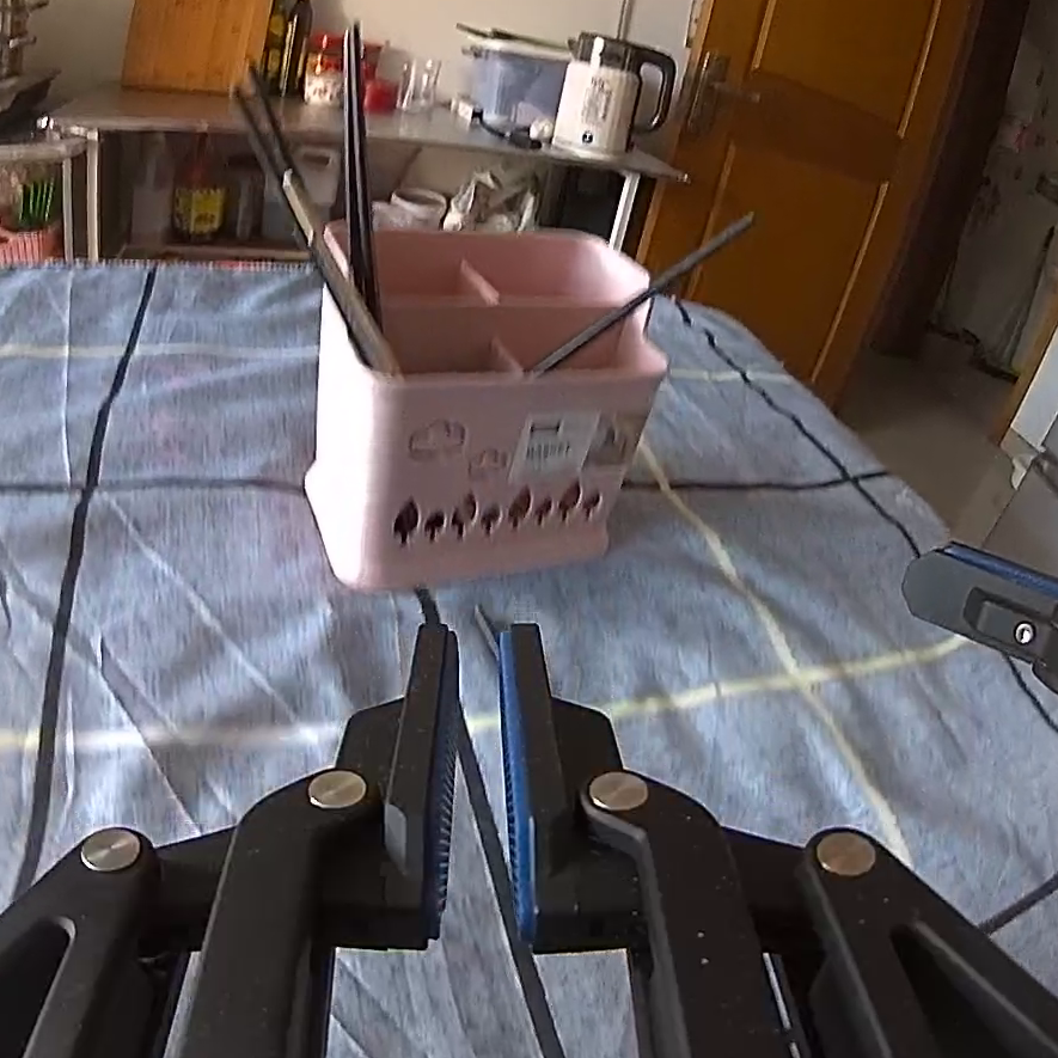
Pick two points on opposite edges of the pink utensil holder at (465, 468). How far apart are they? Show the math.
Real span ≈ 17.0 cm
Edge pixels: (485, 234), (485, 576)
Span in pixels = 576 − 234 = 342 px
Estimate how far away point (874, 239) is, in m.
1.689
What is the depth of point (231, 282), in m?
0.572
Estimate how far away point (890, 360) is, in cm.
294.0
